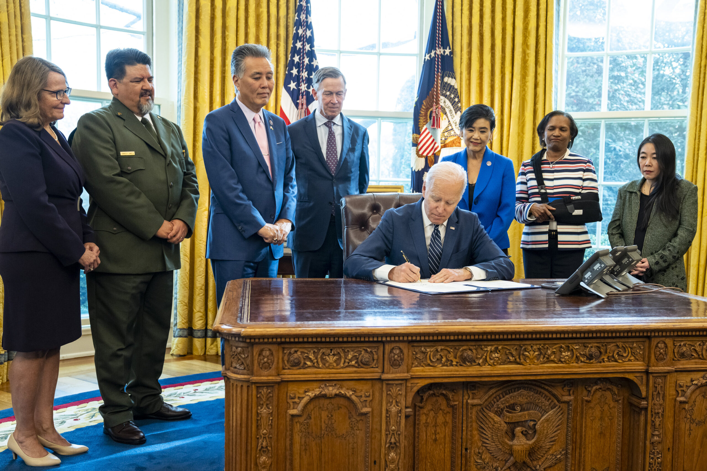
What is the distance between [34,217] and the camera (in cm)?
193

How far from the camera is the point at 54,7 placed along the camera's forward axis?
3684 mm

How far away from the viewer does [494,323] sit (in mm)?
1362

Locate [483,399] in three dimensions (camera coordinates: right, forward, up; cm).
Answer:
(34, 143, -43)

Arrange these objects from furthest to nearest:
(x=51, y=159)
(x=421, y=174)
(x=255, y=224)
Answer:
(x=421, y=174) → (x=255, y=224) → (x=51, y=159)

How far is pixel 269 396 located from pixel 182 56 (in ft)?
10.7

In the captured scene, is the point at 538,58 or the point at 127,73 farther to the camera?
the point at 538,58

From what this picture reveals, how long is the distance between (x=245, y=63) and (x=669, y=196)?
88.7 inches

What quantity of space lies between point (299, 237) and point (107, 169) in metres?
1.01

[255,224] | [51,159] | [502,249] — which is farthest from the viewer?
[502,249]

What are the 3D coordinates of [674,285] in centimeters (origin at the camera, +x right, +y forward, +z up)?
(166, 285, -26)

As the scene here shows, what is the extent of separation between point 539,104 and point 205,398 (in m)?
3.19

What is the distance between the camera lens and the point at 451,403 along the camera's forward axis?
56.2 inches

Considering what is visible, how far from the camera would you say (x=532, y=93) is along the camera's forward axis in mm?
4223

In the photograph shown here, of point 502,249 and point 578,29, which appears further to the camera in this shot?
point 578,29

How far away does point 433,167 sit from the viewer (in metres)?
2.12

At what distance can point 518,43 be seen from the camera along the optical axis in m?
4.21

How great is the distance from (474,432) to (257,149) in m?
1.66

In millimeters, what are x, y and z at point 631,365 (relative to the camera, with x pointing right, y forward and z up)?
(725, 1436, -340)

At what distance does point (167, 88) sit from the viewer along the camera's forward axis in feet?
13.3

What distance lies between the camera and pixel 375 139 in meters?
4.51

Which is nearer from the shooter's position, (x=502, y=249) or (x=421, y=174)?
(x=502, y=249)

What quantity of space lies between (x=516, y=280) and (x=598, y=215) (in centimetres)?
84
